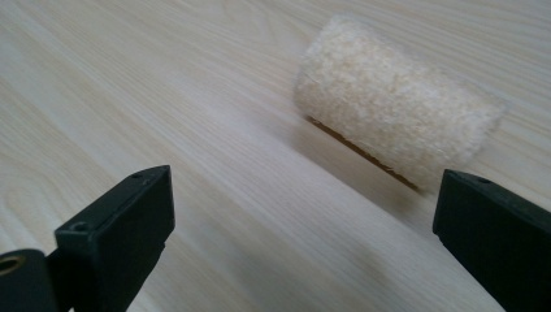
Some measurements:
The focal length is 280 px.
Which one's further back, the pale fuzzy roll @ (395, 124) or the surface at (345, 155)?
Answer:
the surface at (345, 155)
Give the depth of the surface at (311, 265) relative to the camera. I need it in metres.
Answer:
0.121 m
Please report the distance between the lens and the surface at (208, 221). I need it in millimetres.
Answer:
130 mm
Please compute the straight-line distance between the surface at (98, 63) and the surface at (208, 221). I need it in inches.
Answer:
5.2 in
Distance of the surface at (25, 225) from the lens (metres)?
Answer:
0.129 m
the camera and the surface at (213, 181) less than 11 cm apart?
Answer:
nope
